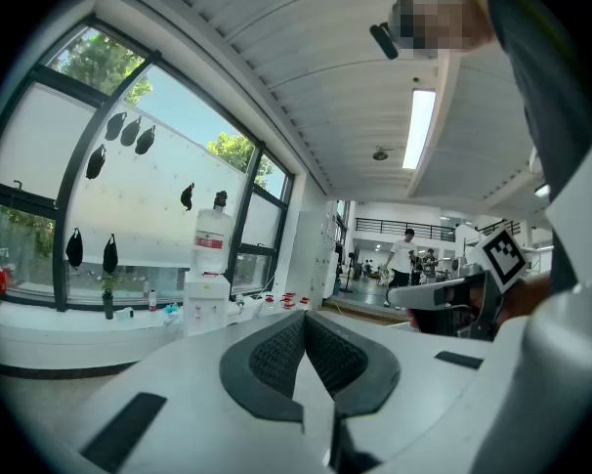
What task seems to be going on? Holding up or moving a gripper
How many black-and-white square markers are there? There is one black-and-white square marker.
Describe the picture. A fisheye view from a gripper with dark textured fingers shows a bright indoor space with large windows, a water dispenser, dark objects hanging by the glass, and people in the background.
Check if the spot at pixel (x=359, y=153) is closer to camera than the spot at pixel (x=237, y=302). No.
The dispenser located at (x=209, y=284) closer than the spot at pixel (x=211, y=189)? Yes.
